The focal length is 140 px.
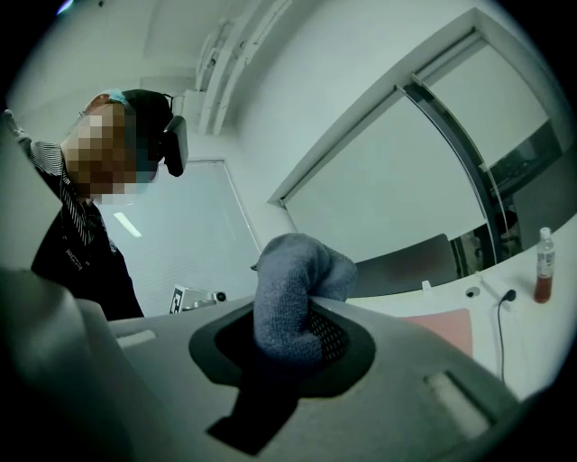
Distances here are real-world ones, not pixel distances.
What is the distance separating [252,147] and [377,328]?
1.623m

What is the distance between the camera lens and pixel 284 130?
94.6 centimetres

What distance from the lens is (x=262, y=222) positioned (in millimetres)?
1252

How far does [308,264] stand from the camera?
0.322ft

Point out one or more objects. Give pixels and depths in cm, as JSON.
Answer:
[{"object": "cloth", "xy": [293, 289], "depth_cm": 8.6}]

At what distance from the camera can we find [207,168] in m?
1.161

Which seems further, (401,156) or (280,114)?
(280,114)

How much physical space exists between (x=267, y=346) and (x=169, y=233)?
1.104m

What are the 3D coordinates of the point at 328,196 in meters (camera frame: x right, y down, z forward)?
(0.310, -0.248, 0.983)

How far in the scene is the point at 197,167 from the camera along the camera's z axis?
3.630 ft

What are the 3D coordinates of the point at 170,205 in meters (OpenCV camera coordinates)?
(-0.904, -0.187, 0.863)

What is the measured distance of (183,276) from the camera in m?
0.755

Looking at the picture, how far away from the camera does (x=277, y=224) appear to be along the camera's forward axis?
1.322 m

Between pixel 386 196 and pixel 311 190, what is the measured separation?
0.569 metres

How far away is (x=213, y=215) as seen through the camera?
3.430ft

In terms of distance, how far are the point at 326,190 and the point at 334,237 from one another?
366 millimetres

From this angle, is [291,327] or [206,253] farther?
[206,253]
